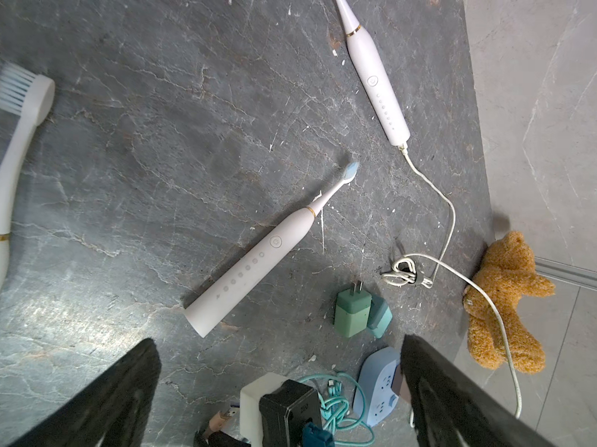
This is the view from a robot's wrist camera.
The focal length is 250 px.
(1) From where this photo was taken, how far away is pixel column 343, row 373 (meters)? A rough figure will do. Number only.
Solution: 0.37
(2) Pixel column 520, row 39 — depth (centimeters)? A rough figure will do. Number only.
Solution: 41
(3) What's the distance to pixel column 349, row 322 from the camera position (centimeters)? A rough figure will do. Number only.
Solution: 31
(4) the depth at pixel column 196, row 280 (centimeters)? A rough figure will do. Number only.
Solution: 20
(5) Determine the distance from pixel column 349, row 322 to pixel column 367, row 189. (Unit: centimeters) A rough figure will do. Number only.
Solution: 15
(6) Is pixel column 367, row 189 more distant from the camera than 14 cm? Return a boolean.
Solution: true
